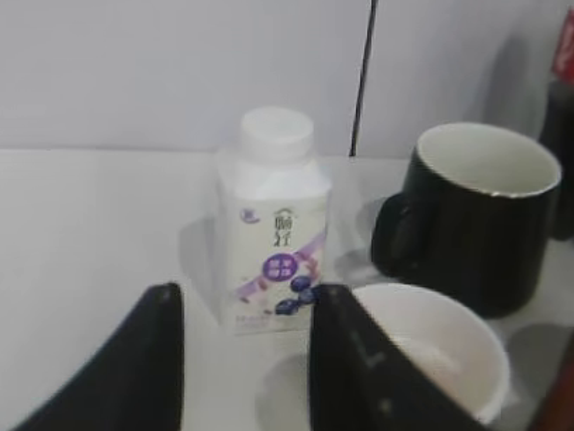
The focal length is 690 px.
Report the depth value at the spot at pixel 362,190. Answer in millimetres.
approx. 530 mm

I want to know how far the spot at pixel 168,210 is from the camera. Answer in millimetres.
approx. 485 mm

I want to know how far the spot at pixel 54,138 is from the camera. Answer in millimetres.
approx. 535 mm

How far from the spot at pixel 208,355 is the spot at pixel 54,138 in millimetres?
approx. 250 mm

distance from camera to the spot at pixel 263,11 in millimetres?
approx. 493 mm

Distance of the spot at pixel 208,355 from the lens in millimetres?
approx. 381 mm

